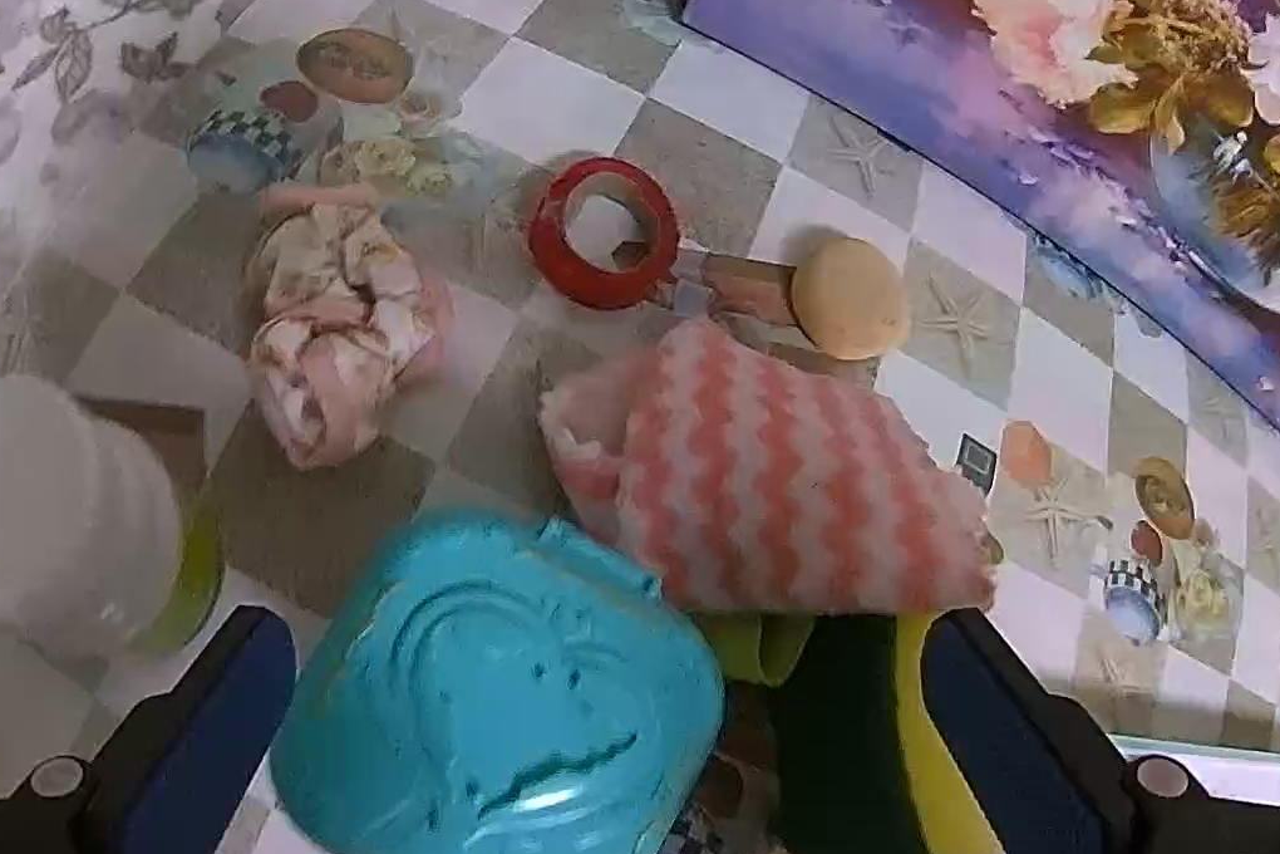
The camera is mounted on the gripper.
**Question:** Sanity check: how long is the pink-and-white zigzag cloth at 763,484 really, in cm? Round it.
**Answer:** 11 centimetres.

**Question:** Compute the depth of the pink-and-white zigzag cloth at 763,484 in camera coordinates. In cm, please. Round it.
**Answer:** 19 centimetres.

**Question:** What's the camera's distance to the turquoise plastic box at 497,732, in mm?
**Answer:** 138 millimetres.

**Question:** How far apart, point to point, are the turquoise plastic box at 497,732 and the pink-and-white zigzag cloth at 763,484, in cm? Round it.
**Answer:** 9 centimetres.

